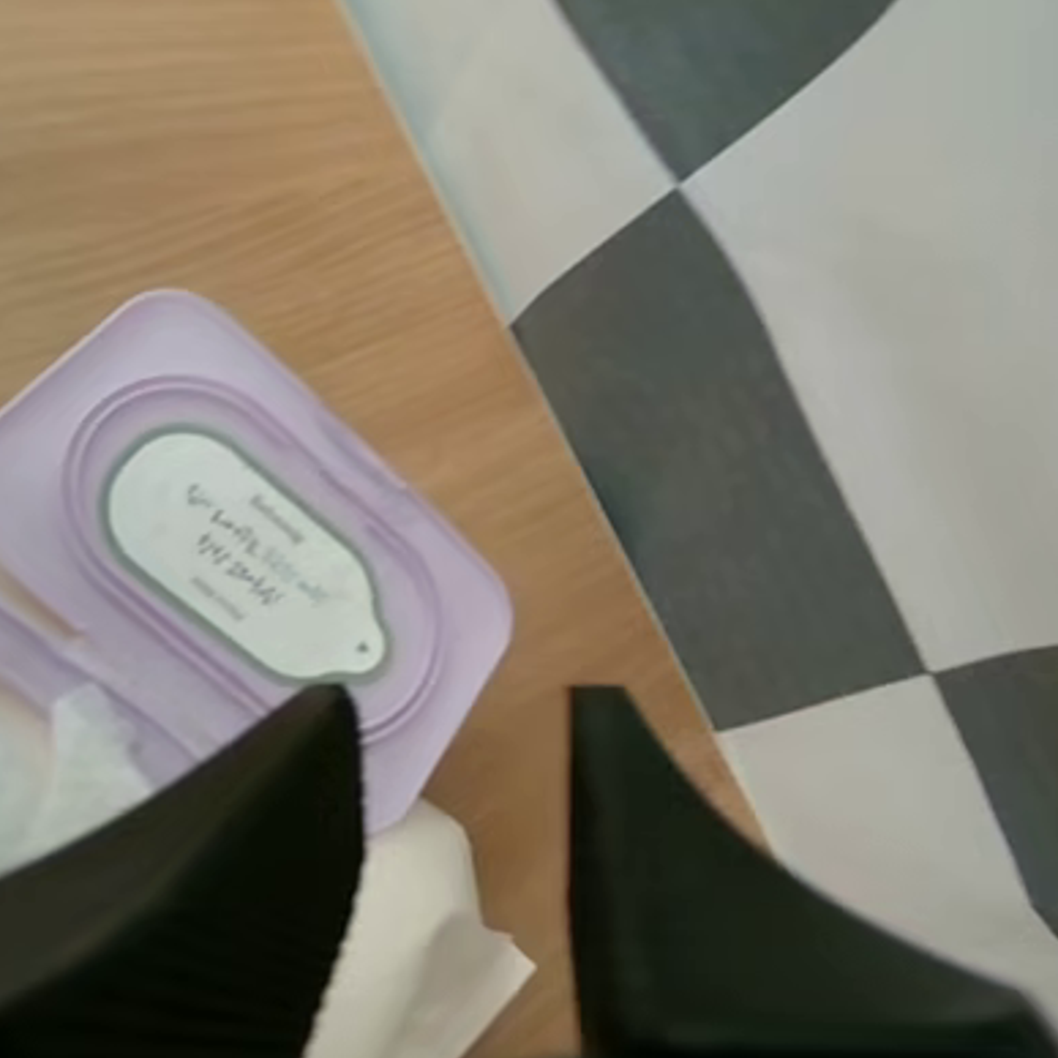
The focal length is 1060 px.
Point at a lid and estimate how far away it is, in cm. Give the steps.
Position in the image: (233, 552)
Endpoints: (42, 379), (438, 757)
Apparent size = √((438 − 42)² + (757 − 379)²) = 547 px
Real size ≈ 11.0 cm
Distance = focal length × real size / apparent size = 1060 × 11.0 / 547 = 21.3 cm
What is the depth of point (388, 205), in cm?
35.7
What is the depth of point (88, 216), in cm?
29.8
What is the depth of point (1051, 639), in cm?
25.0
